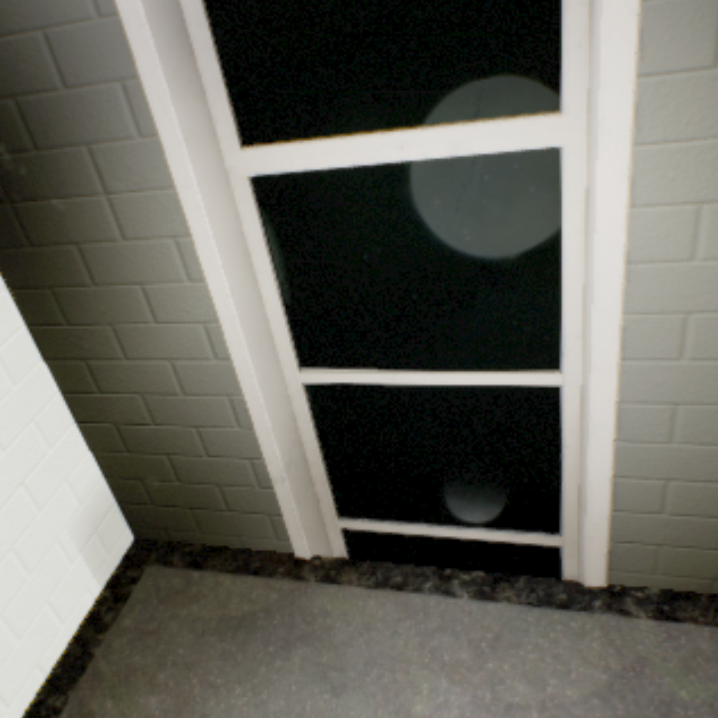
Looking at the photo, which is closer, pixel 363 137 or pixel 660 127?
pixel 660 127

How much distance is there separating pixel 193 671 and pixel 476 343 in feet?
5.69

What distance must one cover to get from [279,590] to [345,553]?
17.6 inches

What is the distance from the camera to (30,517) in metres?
2.86

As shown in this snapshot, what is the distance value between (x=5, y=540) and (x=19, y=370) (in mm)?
673

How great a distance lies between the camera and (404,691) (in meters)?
2.62

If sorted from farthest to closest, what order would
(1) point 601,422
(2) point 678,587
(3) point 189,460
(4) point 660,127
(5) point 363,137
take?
(3) point 189,460
(2) point 678,587
(1) point 601,422
(5) point 363,137
(4) point 660,127

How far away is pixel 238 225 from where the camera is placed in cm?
254

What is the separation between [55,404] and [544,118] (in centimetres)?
220

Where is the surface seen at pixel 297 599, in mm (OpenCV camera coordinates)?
(-270, 1055, 3062)

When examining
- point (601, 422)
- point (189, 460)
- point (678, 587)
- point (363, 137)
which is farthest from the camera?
point (189, 460)

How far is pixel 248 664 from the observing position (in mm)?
2820

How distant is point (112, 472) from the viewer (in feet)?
10.8

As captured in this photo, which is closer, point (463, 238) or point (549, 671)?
point (463, 238)

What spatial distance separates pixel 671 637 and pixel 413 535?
1.13 meters

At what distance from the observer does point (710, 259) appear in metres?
2.07

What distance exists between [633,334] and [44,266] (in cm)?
206

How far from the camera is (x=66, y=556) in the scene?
306 centimetres

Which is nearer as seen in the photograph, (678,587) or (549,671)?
(549,671)

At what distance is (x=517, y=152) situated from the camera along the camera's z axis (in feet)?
7.31

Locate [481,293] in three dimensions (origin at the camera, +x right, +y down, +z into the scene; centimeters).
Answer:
(41, -21, 251)

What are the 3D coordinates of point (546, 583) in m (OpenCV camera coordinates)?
(0.76, 0.93, 2.94)

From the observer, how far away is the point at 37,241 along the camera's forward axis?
2.62 meters
